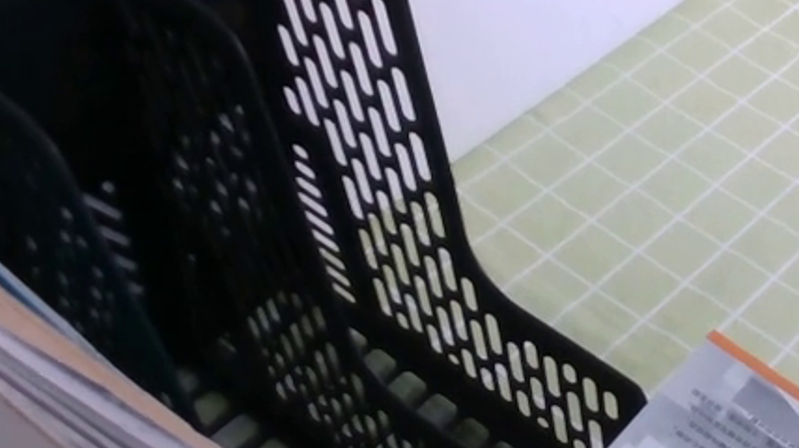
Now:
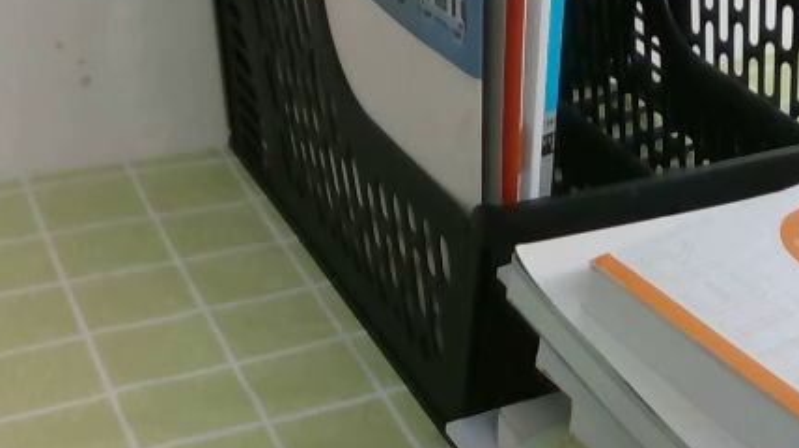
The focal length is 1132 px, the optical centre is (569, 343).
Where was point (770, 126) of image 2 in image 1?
[475, 388]
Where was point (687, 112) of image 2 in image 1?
[388, 355]
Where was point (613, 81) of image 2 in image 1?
[304, 328]
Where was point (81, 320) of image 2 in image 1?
out of view
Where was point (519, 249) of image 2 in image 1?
out of view
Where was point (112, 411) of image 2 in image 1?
out of view
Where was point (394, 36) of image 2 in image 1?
out of view
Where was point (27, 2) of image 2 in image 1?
out of view
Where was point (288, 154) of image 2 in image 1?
out of view
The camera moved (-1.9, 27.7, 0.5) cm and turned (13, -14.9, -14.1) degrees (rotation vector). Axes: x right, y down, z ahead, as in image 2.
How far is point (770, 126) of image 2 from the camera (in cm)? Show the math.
Same point in image 1: (475, 388)
Lens distortion: small
Corrected for the turn = (475, 388) rotated by (-13, 14.9, 14.1) degrees = (730, 665)
Disparity in y = 665 - 126 = 539 px
Pixels from centre = 665 - 343 = 322 px
Depth = (focal length · move down - pixels from centre · move ahead) / disparity = (1132 · 27.7 - 322 · 0.5) / 539 = (31356.4 - 161) / 539 = 31195.4 / 539 = 57.9 cm
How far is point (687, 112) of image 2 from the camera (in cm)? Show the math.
Same point in image 1: (388, 355)
Lens distortion: small
Corrected for the turn = (388, 355) rotated by (-13, 14.9, 14.1) degrees = (652, 605)
Disparity in y = 605 - 112 = 493 px
Pixels from centre = 605 - 343 = 262 px
Depth = (focal length · move down - pixels from centre · move ahead) / disparity = (1132 · 27.7 - 262 · 0.5) / 493 = (31356.4 - 131) / 493 = 31225.4 / 493 = 63.3 cm
